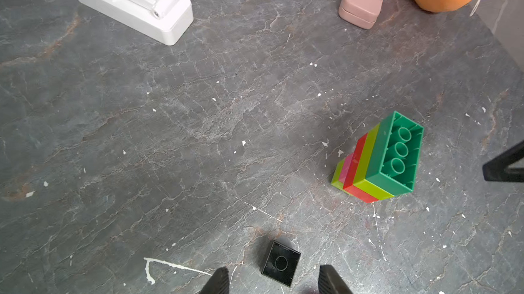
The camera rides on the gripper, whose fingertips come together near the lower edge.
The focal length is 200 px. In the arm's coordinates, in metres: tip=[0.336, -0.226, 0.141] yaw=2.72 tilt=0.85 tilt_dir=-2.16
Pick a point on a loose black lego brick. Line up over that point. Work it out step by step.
Loose black lego brick: pixel (280, 264)
Spot straight below the gripper: (251, 263)
Offset right in the image ≈ 0.027 m
Offset up in the image ≈ 0.000 m
Image right, in the arm's axes = (cos(yaw), sin(yaw)) = (cos(2.72), sin(2.72)) = (-0.912, 0.409)
Image up, in the arm's axes = (-sin(yaw), cos(yaw)) = (-0.409, -0.912)
Move = offset right × image right + offset up × image up = 0.027 × (-0.912, 0.409) + 0.000 × (-0.409, -0.912) = (-0.025, 0.011) m
Target = tip + move = (0.336, -0.226) + (-0.025, 0.011) = (0.311, -0.215) m
Length of the move = √((-0.025)² + 0.011²) = 0.027 m
Lined up to begin with (within 0.02 m)? 0.027 ≥ 0.02, so no
